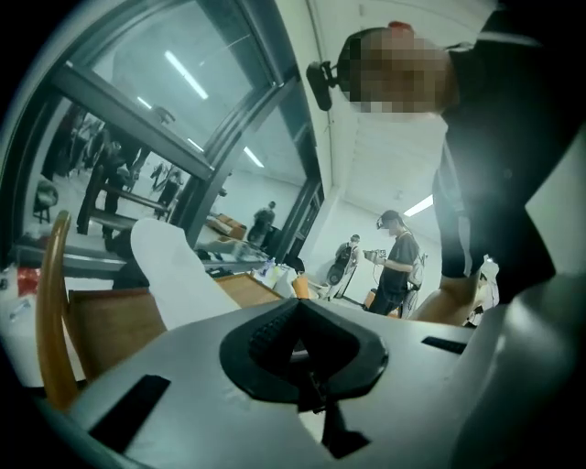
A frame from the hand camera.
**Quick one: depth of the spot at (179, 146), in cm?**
43.9

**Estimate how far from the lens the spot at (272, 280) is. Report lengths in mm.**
1579

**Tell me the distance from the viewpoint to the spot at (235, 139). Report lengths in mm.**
674

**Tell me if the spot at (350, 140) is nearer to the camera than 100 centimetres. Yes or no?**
no

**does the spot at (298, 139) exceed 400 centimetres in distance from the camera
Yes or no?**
no

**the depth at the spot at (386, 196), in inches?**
124.4

